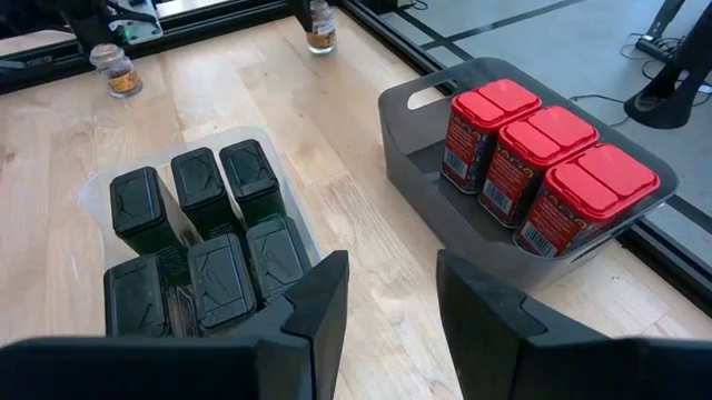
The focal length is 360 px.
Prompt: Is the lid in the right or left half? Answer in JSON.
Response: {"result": "right"}

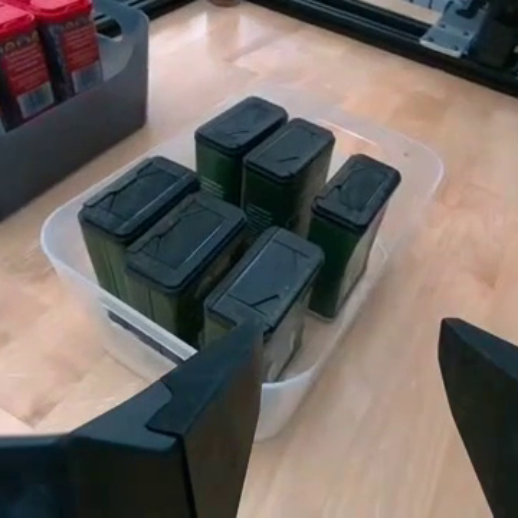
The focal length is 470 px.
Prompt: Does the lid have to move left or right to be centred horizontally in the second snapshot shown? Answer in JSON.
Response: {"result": "left"}

